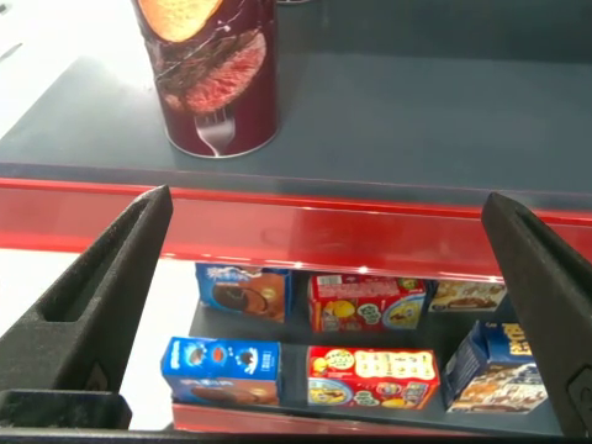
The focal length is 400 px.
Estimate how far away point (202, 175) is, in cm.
21.9
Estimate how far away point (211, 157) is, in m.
0.23
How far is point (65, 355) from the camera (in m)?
0.07
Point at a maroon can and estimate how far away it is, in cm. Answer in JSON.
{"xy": [209, 36], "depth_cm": 17.8}
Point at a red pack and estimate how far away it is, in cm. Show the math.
Location: (357, 301)
Edge pixels: (310, 303), (423, 300)
Apparent size = √((423 − 310)² + (303 − 300)²) = 113 px
Real size ≈ 15.8 cm
Distance from the camera = focal length × real size ÷ apparent size = 400 × 15.8 ÷ 113 = 55.9 cm
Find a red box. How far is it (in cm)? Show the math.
Location: (359, 376)
Edge pixels: (308, 376), (438, 380)
Apparent size = √((438 − 308)² + (380 − 376)²) = 130 px
Real size ≈ 15.5 cm
Distance from the camera = focal length × real size ÷ apparent size = 400 × 15.5 ÷ 130 = 47.7 cm
